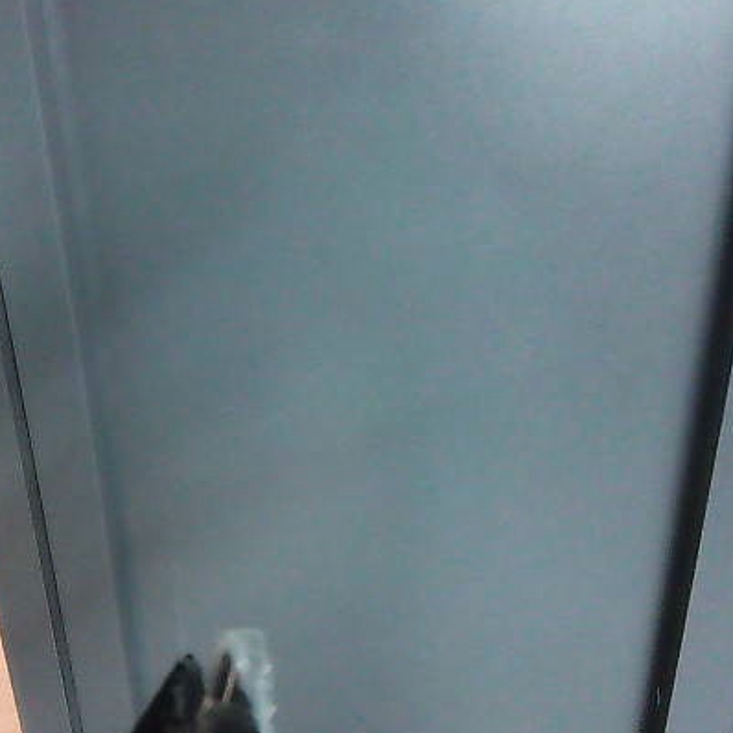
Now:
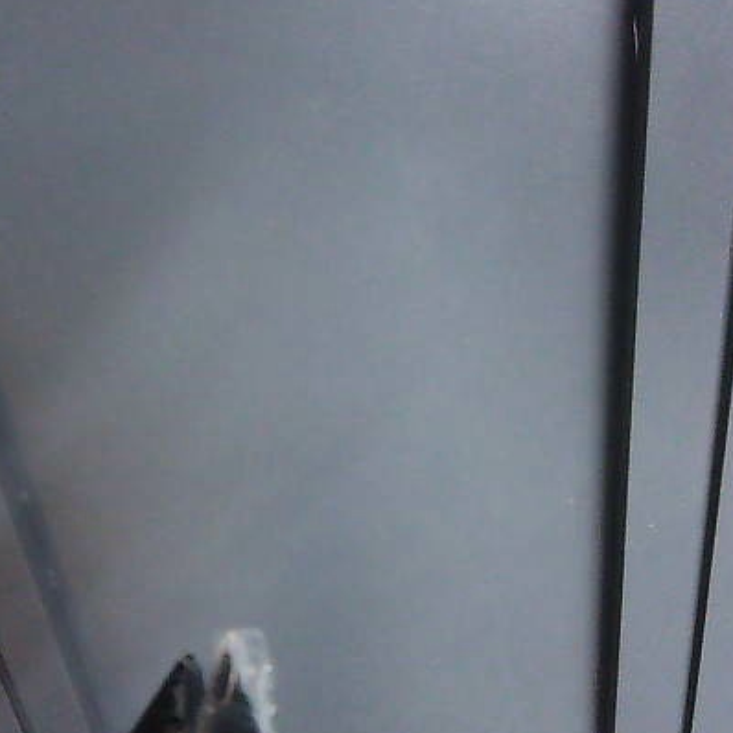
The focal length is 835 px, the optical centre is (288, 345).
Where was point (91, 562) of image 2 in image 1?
out of view
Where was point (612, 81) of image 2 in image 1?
[638, 696]
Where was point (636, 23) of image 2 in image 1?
[659, 669]
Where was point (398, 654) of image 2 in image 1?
out of view
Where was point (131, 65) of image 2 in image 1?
[306, 638]
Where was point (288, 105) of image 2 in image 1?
[408, 674]
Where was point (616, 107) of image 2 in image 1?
[639, 709]
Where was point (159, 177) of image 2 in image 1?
[309, 698]
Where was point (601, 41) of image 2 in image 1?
[633, 674]
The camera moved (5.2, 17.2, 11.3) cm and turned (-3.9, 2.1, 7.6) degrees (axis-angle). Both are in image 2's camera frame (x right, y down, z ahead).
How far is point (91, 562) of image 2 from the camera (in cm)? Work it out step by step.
Match in image 1: out of view, so can't triangulate
Estimated depth ≈ 31.8 cm
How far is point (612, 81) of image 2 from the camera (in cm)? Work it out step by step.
Match in image 1: (638, 696)
Lens distortion: small
Without the rotation = (638, 696) rotated by (3.9, -2.1, -7.6) degrees = (633, 581)
Parallax in y = 581 - 81 = 500 px
Pixels from centre = 581 - 345 = 236 px
Depth = (focal length × move down - pixels from centre × move ahead) / parallax = (835 × 17.2 - 236 × 11.3) / 500 = (14362 - 2666.8) / 500 = 11695.2 / 500 = 23.4 cm
